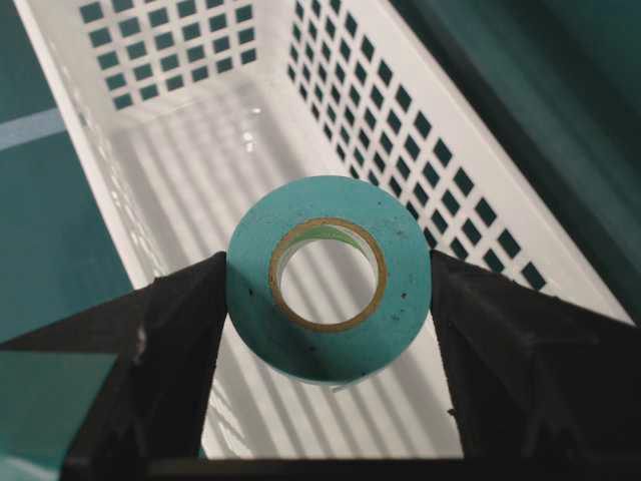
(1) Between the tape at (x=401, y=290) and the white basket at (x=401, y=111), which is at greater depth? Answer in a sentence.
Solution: Comparing the white basket at (x=401, y=111) and the tape at (x=401, y=290), the more distant object is the white basket.
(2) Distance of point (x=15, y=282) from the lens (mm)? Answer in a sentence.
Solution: Point (x=15, y=282) is at a depth of 341 mm.
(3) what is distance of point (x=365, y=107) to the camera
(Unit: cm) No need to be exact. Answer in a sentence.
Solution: From where the picture was taken, point (x=365, y=107) is about 31 cm away.
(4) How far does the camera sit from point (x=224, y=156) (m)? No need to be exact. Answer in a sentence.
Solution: Point (x=224, y=156) is at a depth of 0.38 m.
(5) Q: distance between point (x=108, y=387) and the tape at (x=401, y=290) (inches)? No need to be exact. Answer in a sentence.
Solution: As the crow flies, point (x=108, y=387) to the tape at (x=401, y=290) is 3 in.
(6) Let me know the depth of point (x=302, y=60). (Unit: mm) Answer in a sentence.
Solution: The camera is separated from point (x=302, y=60) by 362 mm.
